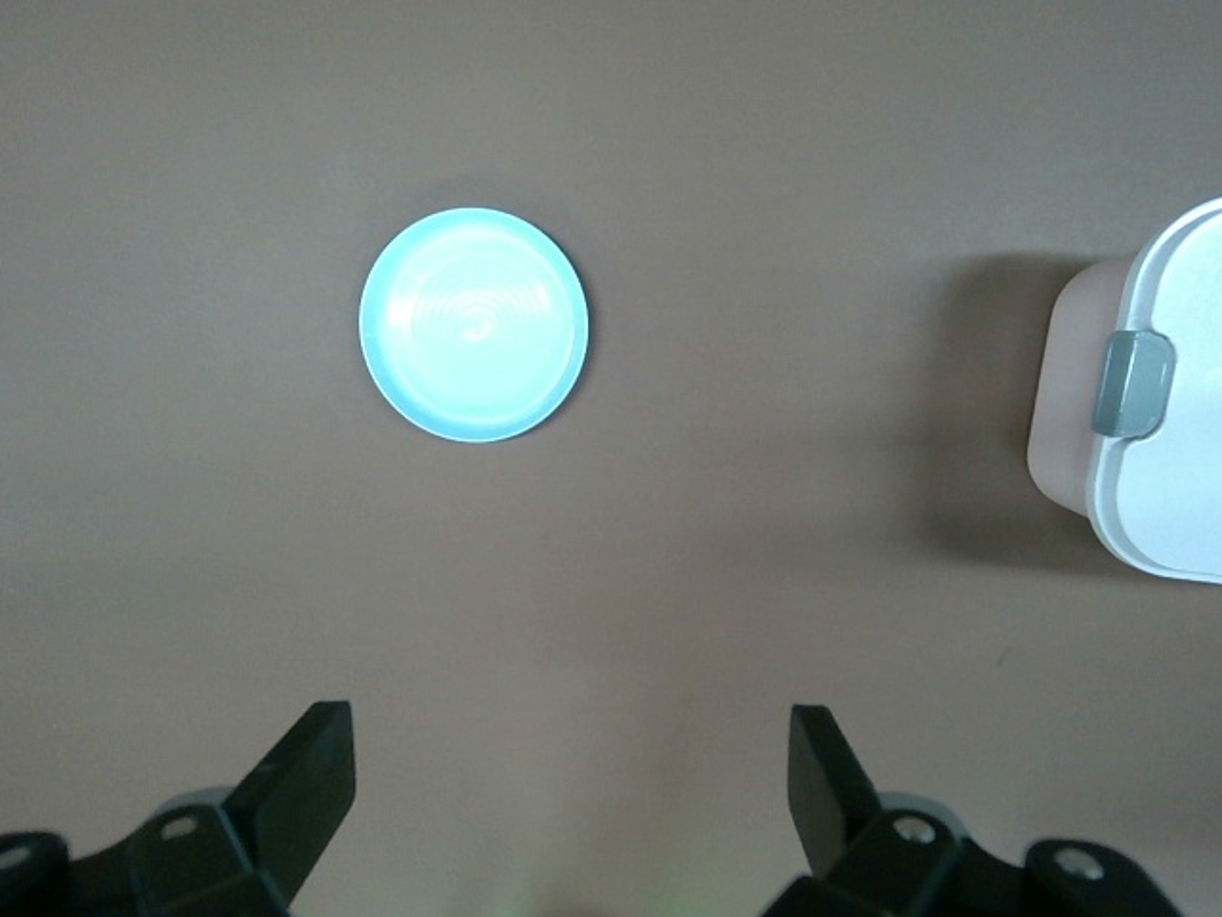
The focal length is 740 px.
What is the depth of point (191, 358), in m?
0.621
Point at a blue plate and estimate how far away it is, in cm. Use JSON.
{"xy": [474, 327], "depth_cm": 60.7}
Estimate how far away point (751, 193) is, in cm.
58.9
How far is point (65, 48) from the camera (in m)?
0.586
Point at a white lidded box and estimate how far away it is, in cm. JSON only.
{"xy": [1165, 411], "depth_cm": 44.9}
